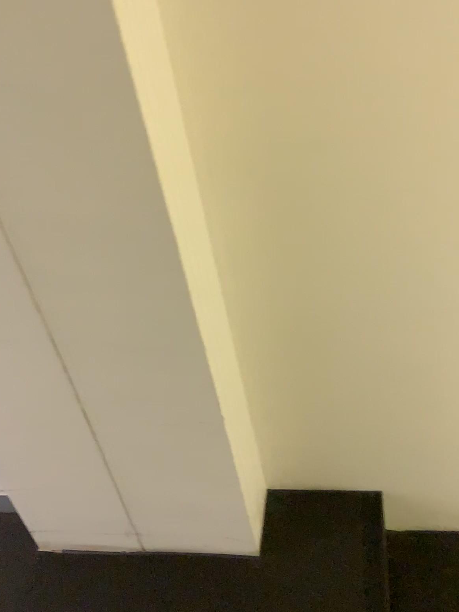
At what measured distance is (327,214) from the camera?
1142mm

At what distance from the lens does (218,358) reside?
1.26m

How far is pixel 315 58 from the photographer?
97cm

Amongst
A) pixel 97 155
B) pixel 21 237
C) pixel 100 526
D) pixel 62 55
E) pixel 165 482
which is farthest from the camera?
pixel 100 526

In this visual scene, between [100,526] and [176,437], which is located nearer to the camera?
[176,437]

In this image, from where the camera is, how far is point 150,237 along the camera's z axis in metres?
1.00

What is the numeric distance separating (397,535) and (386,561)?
0.29ft

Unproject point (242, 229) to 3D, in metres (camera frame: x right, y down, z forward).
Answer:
(0.02, -0.15, 1.19)

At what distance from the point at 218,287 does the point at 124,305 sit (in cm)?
24

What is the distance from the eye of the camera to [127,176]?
0.94 m

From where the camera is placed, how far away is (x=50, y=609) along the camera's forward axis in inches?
59.1

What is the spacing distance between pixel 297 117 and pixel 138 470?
0.82m

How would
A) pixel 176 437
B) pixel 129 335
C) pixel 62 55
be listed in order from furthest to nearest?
pixel 176 437 > pixel 129 335 > pixel 62 55

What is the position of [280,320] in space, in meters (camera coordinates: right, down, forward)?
(0.11, 0.03, 1.31)

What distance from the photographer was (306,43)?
962 millimetres

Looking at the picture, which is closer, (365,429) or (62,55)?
(62,55)

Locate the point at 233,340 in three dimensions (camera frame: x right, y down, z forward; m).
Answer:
(0.01, 0.08, 1.36)

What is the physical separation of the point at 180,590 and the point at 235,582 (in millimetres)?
132

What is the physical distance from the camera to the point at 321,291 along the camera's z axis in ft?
4.10

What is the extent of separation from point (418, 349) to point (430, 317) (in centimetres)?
9

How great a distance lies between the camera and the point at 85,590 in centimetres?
152

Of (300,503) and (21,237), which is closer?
(21,237)

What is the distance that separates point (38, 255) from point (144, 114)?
1.06 feet
